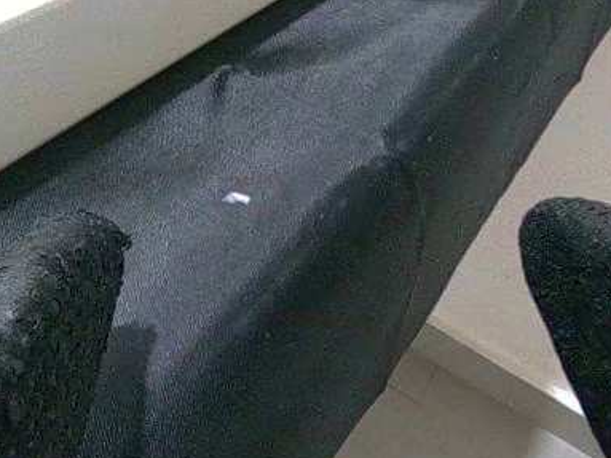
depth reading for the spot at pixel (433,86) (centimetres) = 18.8
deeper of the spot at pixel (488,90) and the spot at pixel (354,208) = spot at pixel (488,90)
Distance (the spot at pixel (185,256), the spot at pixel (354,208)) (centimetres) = 4.3
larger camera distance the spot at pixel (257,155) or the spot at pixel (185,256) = spot at pixel (257,155)
